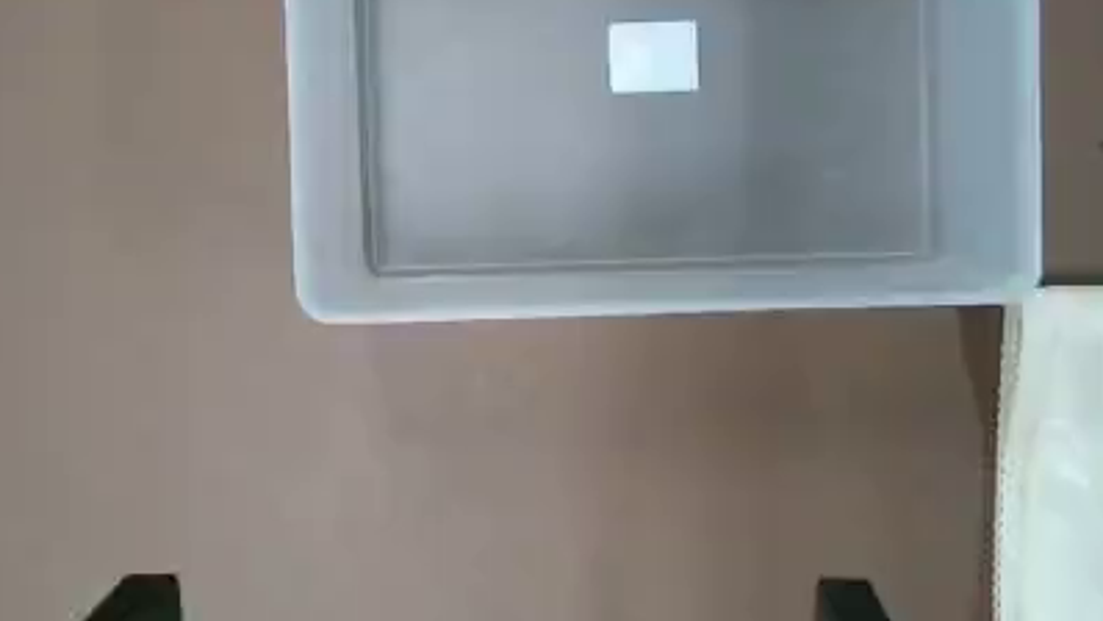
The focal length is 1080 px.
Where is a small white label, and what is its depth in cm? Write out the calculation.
Pixel: (652, 56)
Opposite edges: (608, 56), (696, 56)
Size in pixels = 696 - 608 = 88 px
True size ≈ 4.6 cm
Depth = focal length * true size / size in pixels = 1080 * 4.6 / 88 = 56.5 cm
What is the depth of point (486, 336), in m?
0.566
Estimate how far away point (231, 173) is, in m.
0.563
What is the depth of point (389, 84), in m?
0.563
